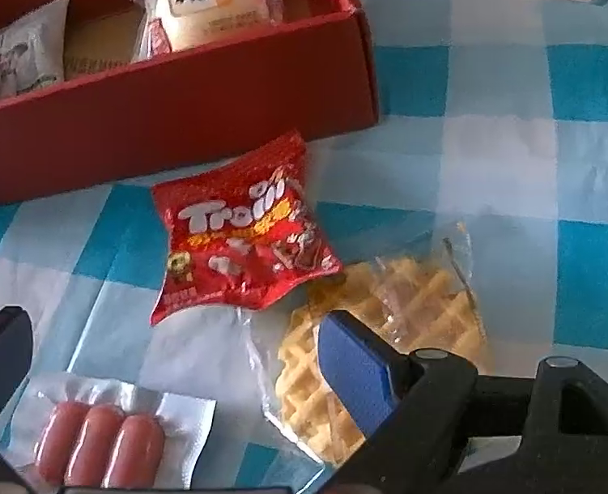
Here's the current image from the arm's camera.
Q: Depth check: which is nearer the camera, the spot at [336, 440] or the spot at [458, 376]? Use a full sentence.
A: Of the spot at [336, 440] and the spot at [458, 376], the lower depth value goes to the spot at [458, 376].
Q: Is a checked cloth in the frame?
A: Yes
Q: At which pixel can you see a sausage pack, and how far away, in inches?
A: [108, 436], 8.9 in
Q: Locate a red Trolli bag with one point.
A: [238, 241]
